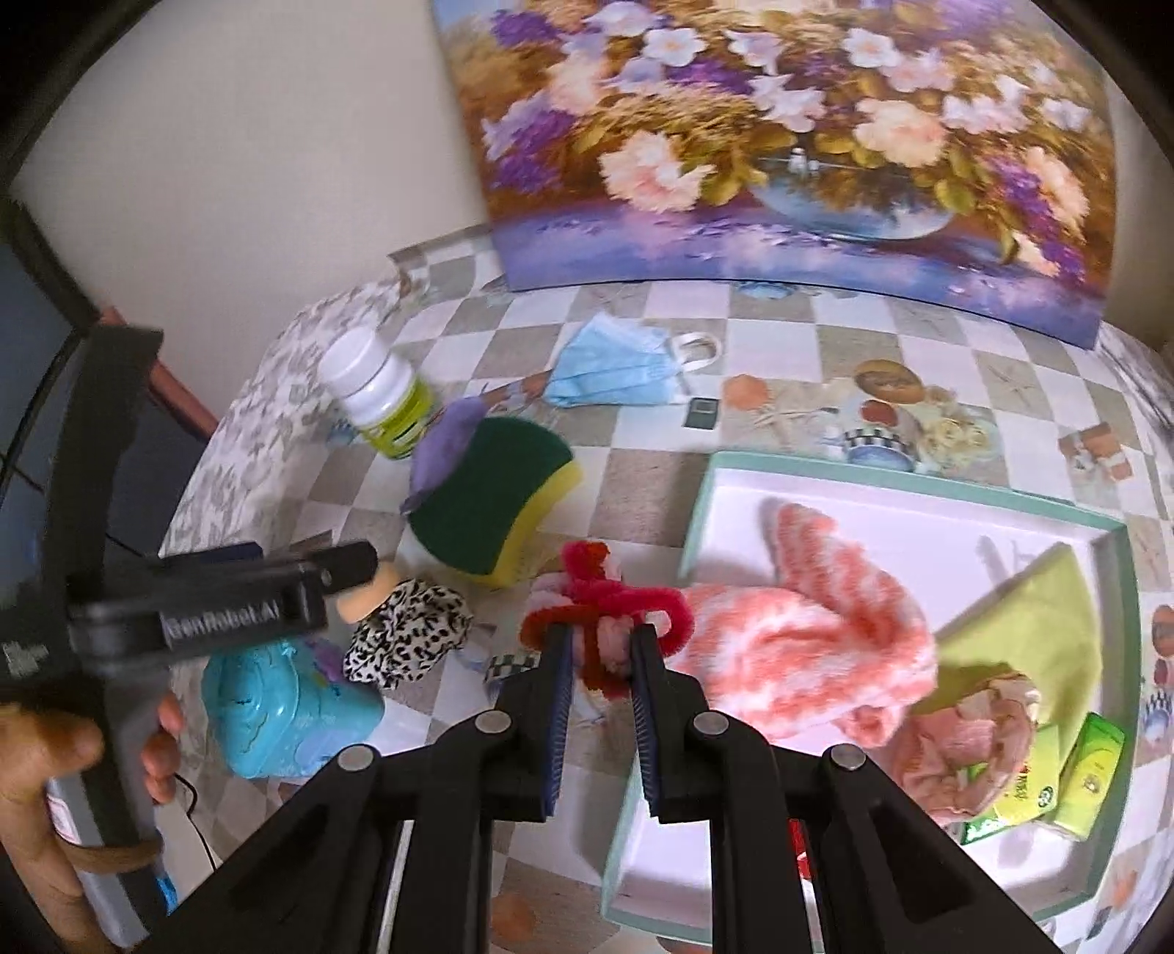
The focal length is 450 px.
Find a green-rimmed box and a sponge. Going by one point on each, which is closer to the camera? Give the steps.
Green-rimmed box: at (927, 528), depth ≈ 19.7 cm
Sponge: at (515, 468), depth ≈ 25.5 cm
Comparison: 19.7 < 25.5
Closer: green-rimmed box
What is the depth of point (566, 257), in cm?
35.0
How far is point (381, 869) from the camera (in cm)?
5.0
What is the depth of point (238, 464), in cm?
41.7
